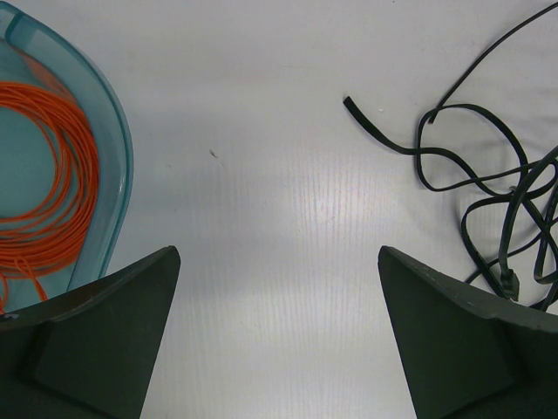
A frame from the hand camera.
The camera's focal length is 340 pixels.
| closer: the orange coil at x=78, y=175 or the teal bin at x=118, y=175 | The teal bin. |
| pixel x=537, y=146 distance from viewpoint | 28.6 centimetres. |
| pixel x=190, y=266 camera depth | 26.3 centimetres. |
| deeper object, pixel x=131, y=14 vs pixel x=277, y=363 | Pixel x=277, y=363. |
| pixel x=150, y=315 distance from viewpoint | 11.9 centimetres. |
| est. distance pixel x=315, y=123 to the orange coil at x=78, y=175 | 17.6 centimetres. |
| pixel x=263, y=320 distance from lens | 27.4 centimetres. |
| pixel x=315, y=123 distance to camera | 26.3 centimetres. |
